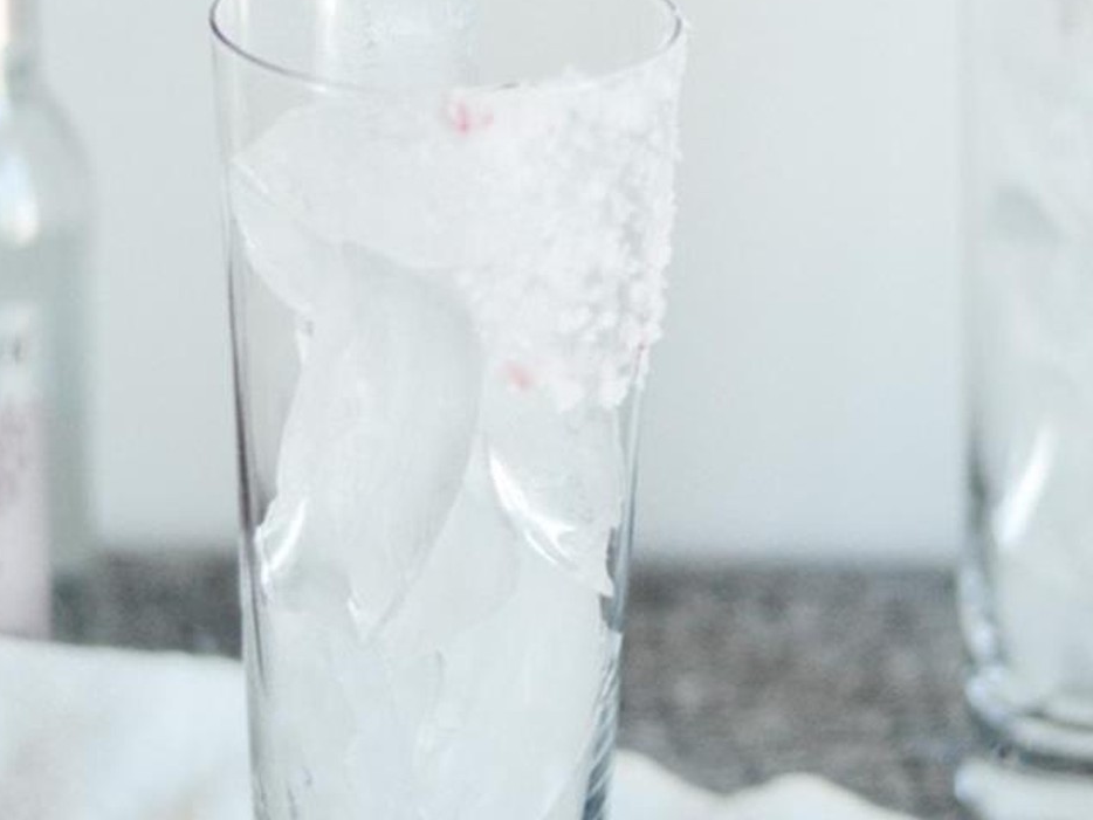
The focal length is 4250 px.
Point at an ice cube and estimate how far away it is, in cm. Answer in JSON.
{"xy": [372, 440], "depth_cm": 61.7}
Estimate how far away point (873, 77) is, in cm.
82.6
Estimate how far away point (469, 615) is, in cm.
62.3
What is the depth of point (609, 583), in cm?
63.6
